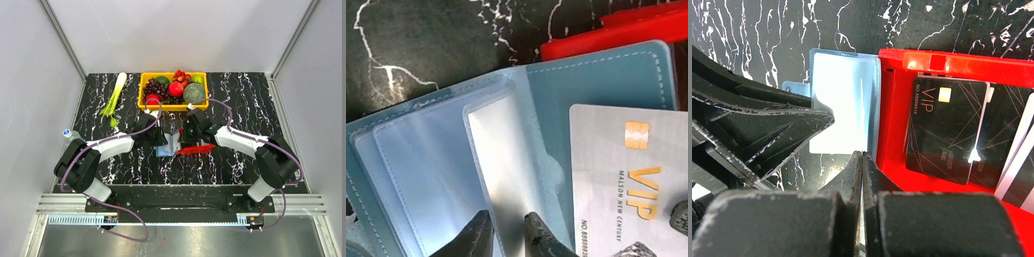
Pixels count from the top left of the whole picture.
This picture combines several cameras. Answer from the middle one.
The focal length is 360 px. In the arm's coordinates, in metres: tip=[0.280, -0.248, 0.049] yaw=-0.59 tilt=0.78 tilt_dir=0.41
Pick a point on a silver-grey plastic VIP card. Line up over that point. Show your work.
Silver-grey plastic VIP card: at (627, 187)
Spot straight below the gripper: (507, 219)
Offset right in the image ≈ 0.043 m
Offset up in the image ≈ 0.013 m
Image right, in the arm's axes = (cos(yaw), sin(yaw)) = (cos(-0.59), sin(-0.59)) = (0.831, -0.556)
Image up, in the arm's axes = (-sin(yaw), cos(yaw)) = (0.556, 0.831)
Move = offset right × image right + offset up × image up = 0.043 × (0.831, -0.556) + 0.013 × (0.556, 0.831) = (0.043, -0.013) m
Goal = tip + move = (0.280, -0.248) + (0.043, -0.013) = (0.323, -0.261) m
Distance to move = √(0.043² + (-0.013)²) = 0.045 m
Already lined up (within 0.02 m)? 0.045 ≥ 0.02, so no
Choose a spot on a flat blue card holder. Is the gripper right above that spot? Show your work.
Flat blue card holder: at (391, 179)
Spot straight below the gripper: (507, 219)
Offset right in the image ≈ -0.041 m
Offset up in the image ≈ 0.015 m
Image right, in the arm's axes = (cos(yaw), sin(yaw)) = (cos(-0.59), sin(-0.59)) = (0.831, -0.556)
Image up, in the arm's axes = (-sin(yaw), cos(yaw)) = (0.556, 0.831)
Move = offset right × image right + offset up × image up = -0.041 × (0.831, -0.556) + 0.015 × (0.556, 0.831) = (-0.026, 0.035) m
Goal = tip + move = (0.280, -0.248) + (-0.026, 0.035) = (0.254, -0.213) m
Distance to move = √((-0.026)² + 0.035²) = 0.044 m
Lined up (within 0.02 m)? 0.044 ≥ 0.02, so no
